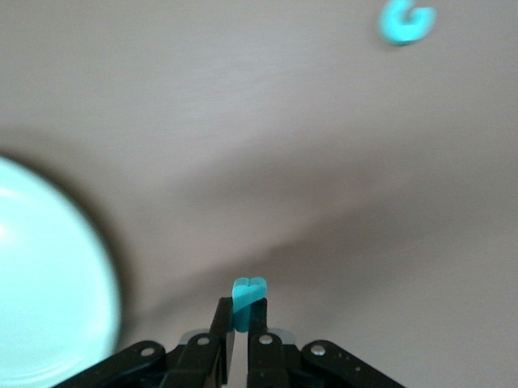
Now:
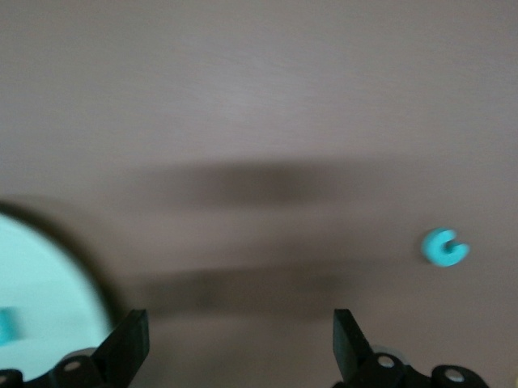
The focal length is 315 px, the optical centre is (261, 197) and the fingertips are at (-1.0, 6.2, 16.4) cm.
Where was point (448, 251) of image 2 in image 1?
[412, 22]
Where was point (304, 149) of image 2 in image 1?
out of view
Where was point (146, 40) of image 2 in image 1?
out of view
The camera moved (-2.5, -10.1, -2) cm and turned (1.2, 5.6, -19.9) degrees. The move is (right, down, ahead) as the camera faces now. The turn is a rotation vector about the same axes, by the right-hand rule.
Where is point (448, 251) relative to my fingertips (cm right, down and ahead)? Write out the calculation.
Same point in image 1: (412, 22)
Lens distortion: small
Without the rotation = (412, 22) rotated by (-1.2, -5.6, 19.9) degrees = (421, 91)
Shift in y = 91 − 251 = -160 px
Pixels from centre = 91 − 197 = -106 px
Depth = (focal length × move down − pixels from centre × move ahead) ÷ shift = (315 × (-10.1) − (-106) × (-2)) ÷ (-160) = (-3181.5 − 212) ÷ (-160) = -3393.5 ÷ (-160) = 21.2 cm
Right of the camera = (x − centre x) × depth ÷ focal length = (448 − 261) × 21.2 ÷ 315 = 12.6 cm
Down from the camera = (y − centre y) × depth ÷ focal length = (251 − 197) × 21.2 ÷ 315 = 3.6 cm
From the fingertips = (right, down, depth) − fingertips = (12.6, 3.6, 21.2) − (-1.0, 6.2, 16.4) = (13.6, -2.6, 4.8) cm
Between the fingers? no
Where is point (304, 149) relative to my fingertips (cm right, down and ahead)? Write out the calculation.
Same point in image 1: out of view, so can't triangulate
Depth ≈ 20.3 cm
Right of the camera = (x − centre x) × depth ÷ focal length = (304 − 261) × 20.3 ÷ 315 = 2.8 cm
Down from the camera = (y − centre y) × depth ÷ focal length = (149 − 197) × 20.3 ÷ 315 = -3.1 cm
From the fingertips = (right, down, depth) − fingertips = (2.8, -3.1, 20.3) − (-1.0, 6.2, 16.4) = (3.8, -9.3, 3.9) cm
Between the fingers? no
